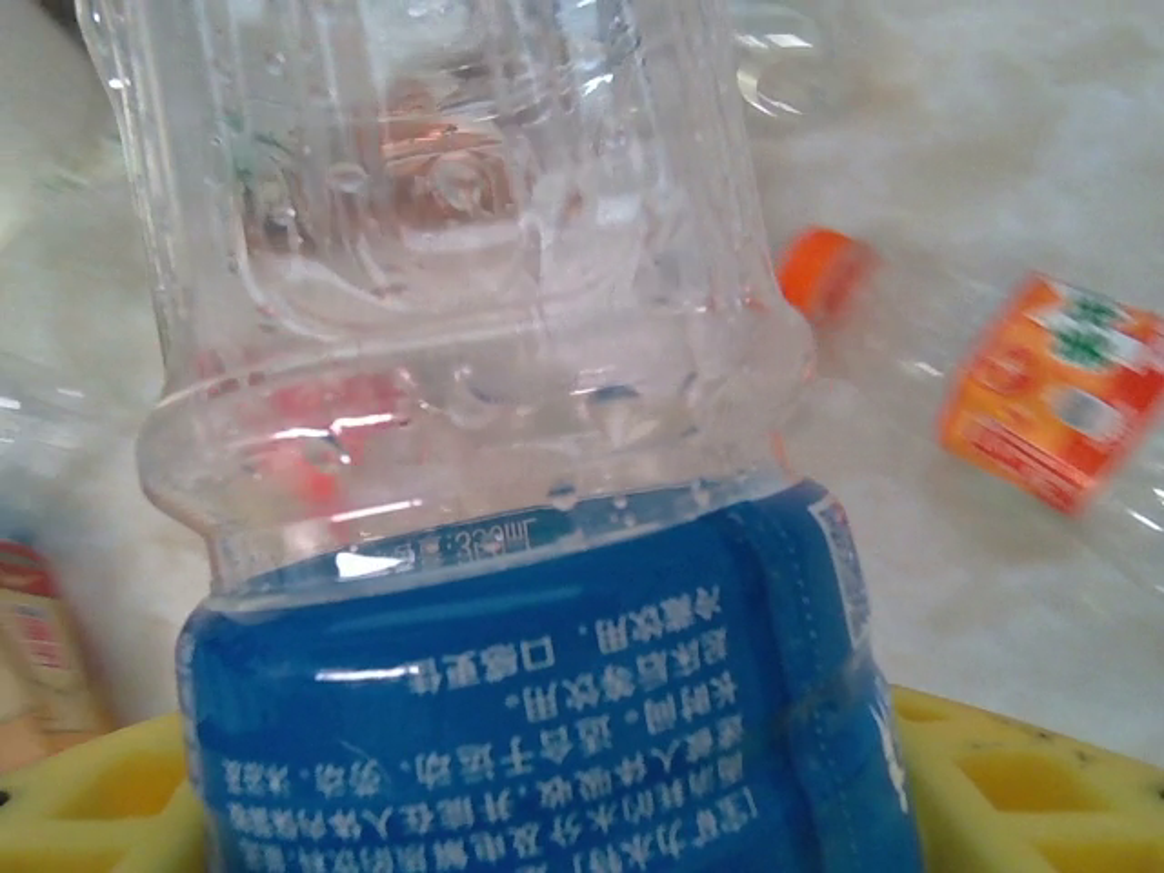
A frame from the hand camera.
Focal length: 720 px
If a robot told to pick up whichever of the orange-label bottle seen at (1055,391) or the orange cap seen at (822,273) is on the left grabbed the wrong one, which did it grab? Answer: the orange-label bottle
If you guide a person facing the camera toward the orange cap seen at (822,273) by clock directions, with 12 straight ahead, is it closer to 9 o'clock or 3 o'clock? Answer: 9 o'clock
